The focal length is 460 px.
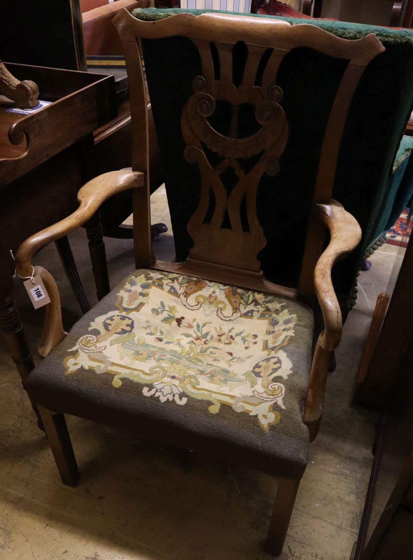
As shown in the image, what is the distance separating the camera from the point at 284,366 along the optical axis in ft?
3.04

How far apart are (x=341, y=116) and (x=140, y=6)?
1410 millimetres

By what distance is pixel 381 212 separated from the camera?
4.76 feet

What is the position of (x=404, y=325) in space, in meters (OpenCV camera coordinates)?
(0.51, 0.12, 1.18)

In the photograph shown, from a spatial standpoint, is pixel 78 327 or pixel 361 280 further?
pixel 361 280

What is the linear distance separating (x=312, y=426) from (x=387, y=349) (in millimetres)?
494

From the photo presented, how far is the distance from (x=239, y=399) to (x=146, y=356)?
0.73ft

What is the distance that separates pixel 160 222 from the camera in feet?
7.61

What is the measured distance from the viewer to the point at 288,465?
80 centimetres

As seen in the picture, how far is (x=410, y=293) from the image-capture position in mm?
1143

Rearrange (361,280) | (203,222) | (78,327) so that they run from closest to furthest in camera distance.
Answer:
(78,327), (203,222), (361,280)

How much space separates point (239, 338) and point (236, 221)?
0.29 metres

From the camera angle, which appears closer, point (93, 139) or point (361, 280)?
point (93, 139)

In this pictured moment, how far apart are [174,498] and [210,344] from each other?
0.45m

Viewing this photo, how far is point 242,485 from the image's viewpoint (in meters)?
1.20

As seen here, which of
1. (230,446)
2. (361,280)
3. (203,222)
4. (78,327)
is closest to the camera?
(230,446)

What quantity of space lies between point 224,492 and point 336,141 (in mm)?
896

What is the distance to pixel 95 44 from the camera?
77.0 inches

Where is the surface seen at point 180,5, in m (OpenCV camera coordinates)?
(-0.17, -1.80, 3.01)

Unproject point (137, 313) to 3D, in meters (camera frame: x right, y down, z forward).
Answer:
(-0.16, 0.08, 1.07)

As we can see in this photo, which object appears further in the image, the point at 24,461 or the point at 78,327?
the point at 24,461

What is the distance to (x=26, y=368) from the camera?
45.8 inches

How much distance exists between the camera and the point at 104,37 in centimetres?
199
